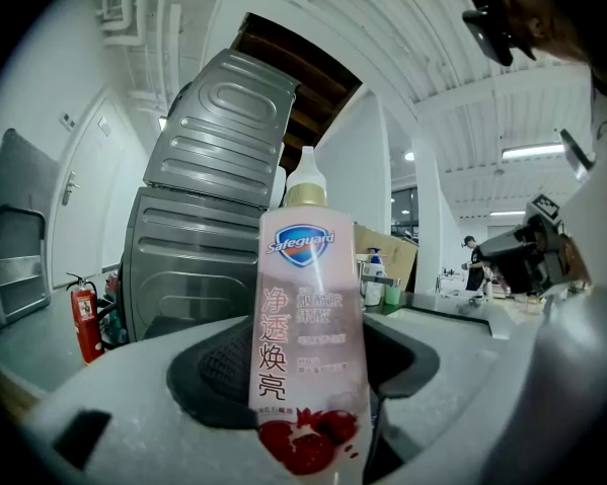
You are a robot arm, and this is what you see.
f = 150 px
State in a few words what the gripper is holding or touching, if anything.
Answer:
Possibly the Safeguard bottle; contact is unclear
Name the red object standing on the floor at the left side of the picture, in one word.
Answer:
Extinguisher
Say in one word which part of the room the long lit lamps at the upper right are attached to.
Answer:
Ceiling
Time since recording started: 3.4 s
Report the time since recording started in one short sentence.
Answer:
The time since recording started is 3.4 s.
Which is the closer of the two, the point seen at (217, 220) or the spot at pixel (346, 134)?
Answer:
The closer one is the point seen at (217, 220).
